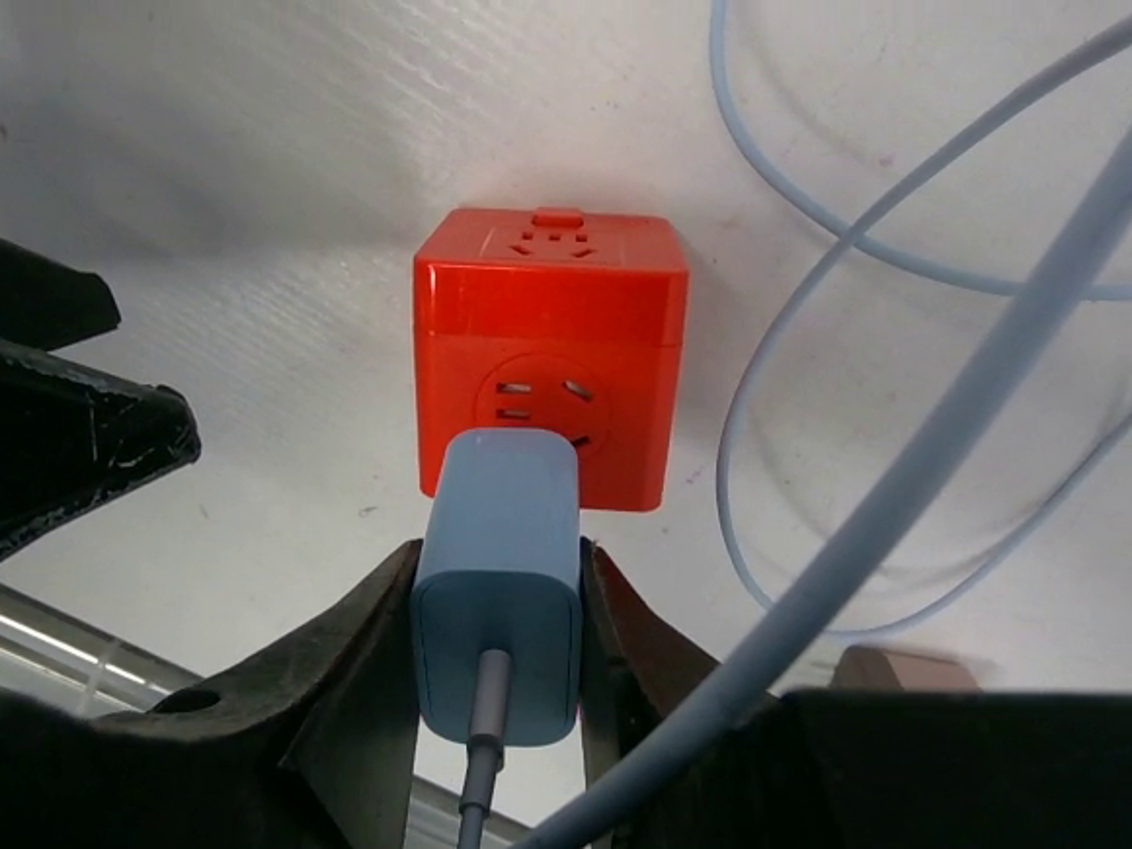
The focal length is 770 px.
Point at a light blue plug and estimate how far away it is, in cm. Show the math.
Location: (498, 566)
Opposite edges: (414, 587), (578, 587)
Size in pixels = 578 - 414 = 164 px
Actual size ≈ 2.5 cm
Depth = focal length × actual size / size in pixels = 770 × 2.5 / 164 = 11.7 cm
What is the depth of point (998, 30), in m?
0.181
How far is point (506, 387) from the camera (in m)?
0.170
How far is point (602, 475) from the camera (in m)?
0.179
